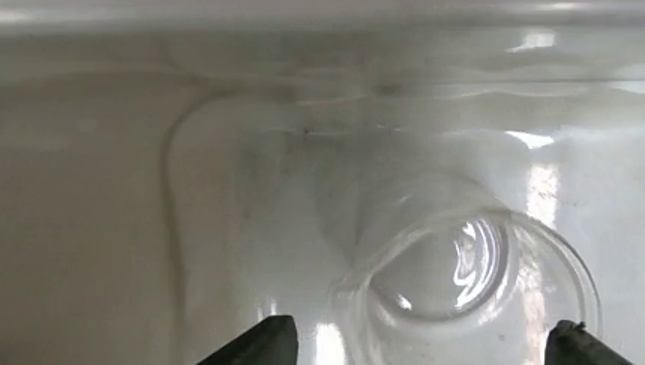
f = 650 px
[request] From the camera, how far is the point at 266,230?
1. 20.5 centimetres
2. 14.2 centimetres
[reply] 1
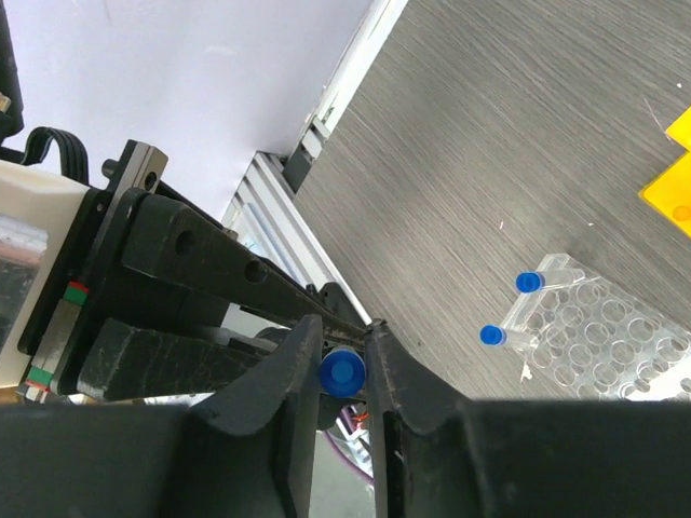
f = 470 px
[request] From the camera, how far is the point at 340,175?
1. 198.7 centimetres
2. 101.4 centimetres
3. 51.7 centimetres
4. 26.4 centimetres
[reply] 3
